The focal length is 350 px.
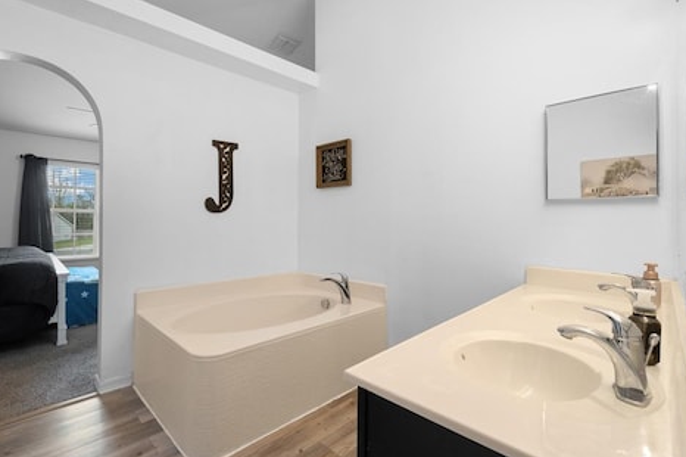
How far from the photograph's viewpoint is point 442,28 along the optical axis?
2241 mm

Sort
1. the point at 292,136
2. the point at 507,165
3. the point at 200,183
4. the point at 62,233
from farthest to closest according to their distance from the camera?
1. the point at 62,233
2. the point at 292,136
3. the point at 200,183
4. the point at 507,165

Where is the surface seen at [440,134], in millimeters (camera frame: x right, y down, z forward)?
(590, -593, 2259)

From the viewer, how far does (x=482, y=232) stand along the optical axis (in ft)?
7.03

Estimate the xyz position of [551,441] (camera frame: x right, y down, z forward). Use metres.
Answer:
(0.35, 0.37, 0.67)

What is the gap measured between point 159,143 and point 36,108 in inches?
122

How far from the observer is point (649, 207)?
5.66ft

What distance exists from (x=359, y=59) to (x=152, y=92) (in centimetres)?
150

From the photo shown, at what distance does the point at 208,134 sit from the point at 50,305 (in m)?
2.05

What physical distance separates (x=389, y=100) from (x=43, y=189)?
546 centimetres

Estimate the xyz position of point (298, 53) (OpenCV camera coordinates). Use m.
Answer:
(-0.51, -1.86, 3.62)

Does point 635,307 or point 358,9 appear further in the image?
point 358,9

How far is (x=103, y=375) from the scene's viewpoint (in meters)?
2.02

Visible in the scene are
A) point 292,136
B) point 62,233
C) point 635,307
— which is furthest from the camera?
point 62,233

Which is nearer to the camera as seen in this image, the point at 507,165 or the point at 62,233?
the point at 507,165

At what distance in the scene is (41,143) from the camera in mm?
4908

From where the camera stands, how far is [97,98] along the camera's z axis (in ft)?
6.37

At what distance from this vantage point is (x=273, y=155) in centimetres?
292

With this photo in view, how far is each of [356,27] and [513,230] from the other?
182 centimetres

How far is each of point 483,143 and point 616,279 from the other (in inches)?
36.1

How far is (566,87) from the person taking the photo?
74.7 inches

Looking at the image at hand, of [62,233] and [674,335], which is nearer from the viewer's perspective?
[674,335]

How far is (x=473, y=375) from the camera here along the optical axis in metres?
1.08
